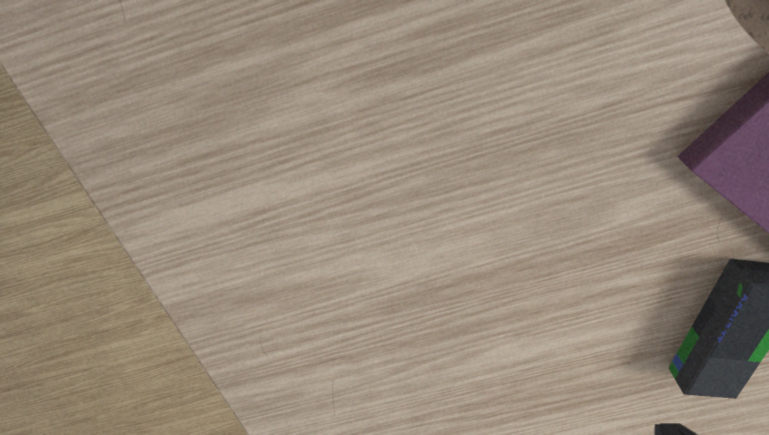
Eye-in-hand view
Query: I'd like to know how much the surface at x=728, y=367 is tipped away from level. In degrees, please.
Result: 0
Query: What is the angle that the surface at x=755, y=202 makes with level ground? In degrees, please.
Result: 0
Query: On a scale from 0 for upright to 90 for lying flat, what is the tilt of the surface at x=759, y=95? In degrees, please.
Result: 0
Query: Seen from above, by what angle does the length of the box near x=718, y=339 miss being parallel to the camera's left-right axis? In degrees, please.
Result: 81
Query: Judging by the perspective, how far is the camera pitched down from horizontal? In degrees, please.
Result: 57
